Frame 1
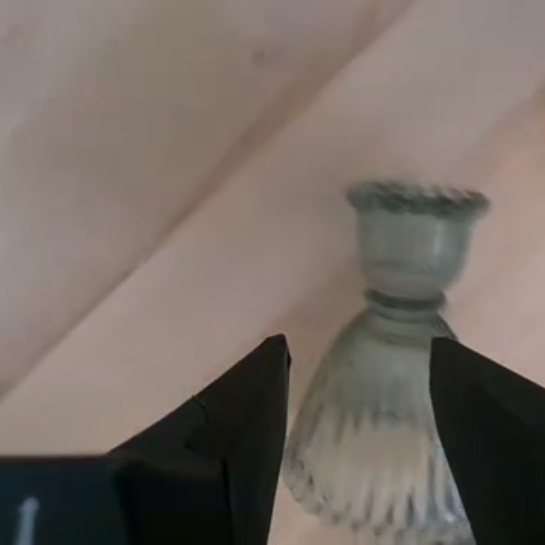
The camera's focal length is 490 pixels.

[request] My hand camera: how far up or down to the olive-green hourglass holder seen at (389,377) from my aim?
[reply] 14 mm down
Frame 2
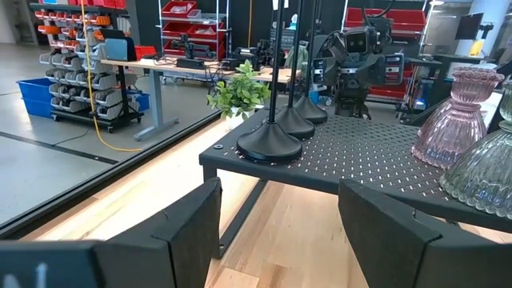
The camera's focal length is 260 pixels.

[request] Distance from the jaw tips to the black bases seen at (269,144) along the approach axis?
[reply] 138 mm
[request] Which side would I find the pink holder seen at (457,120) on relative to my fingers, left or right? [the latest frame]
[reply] Right
